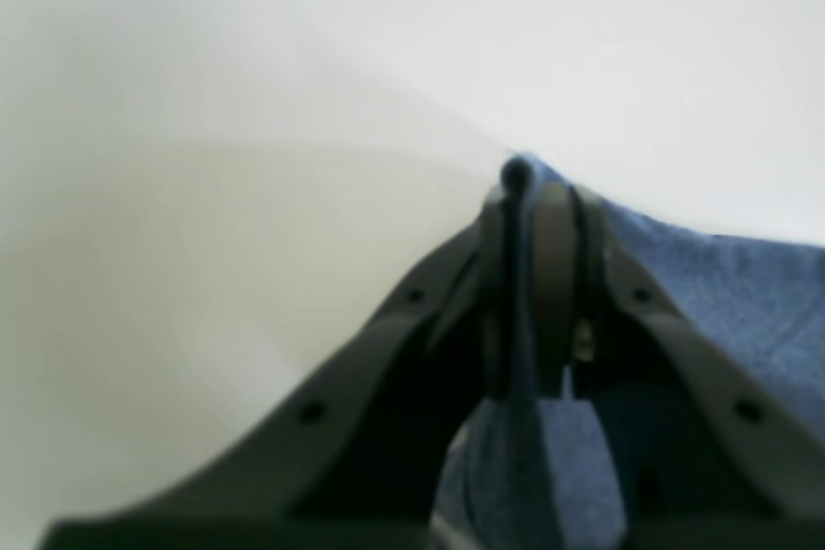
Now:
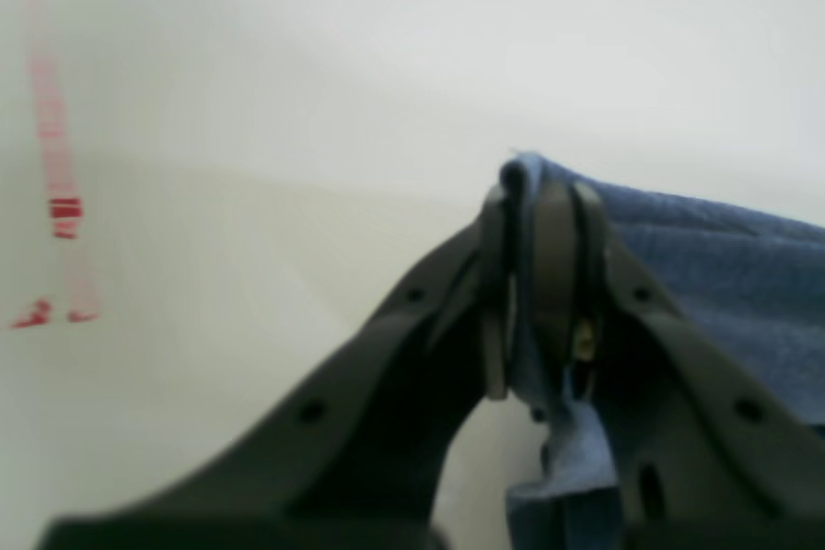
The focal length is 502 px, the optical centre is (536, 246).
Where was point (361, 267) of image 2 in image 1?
[102, 348]
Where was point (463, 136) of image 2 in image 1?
[269, 136]
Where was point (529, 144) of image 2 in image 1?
[377, 146]
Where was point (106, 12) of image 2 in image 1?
out of view
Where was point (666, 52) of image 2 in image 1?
[577, 11]
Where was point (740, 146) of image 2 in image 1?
[682, 144]
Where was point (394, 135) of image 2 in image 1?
[151, 137]
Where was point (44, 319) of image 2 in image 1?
out of view
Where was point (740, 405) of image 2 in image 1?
on the gripper
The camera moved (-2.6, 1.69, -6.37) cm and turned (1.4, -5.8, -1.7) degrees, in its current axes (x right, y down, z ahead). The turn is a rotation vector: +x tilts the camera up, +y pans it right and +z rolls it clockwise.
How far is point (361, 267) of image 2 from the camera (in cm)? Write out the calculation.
In image 1: (102, 348)
Lens distortion: small
Corrected for the turn = (102, 348) rotated by (-1.4, 5.8, 1.7) degrees = (179, 341)
Parallax in x = 179 − 361 = -182 px
Pixels from centre = 179 − 536 = -357 px
Depth = (focal length × move right − pixels from centre × move ahead) / parallax = (502 × (-2.6) − (-357) × (-6.37)) / (-182) = (-1305.2 − 2274.09) / (-182) = -3579.29 / (-182) = 19.7 cm
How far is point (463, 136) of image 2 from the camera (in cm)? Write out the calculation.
In image 1: (269, 136)
Lens distortion: small
Corrected for the turn = (269, 136) rotated by (-1.4, 5.8, 1.7) degrees = (335, 147)
Parallax in x = 335 − 463 = -128 px
Pixels from centre = 335 − 536 = -201 px
Depth = (focal length × move right − pixels from centre × move ahead) / parallax = (502 × (-2.6) − (-201) × (-6.37)) / (-128) = (-1305.2 − 1280.37) / (-128) = -2585.57 / (-128) = 20.2 cm
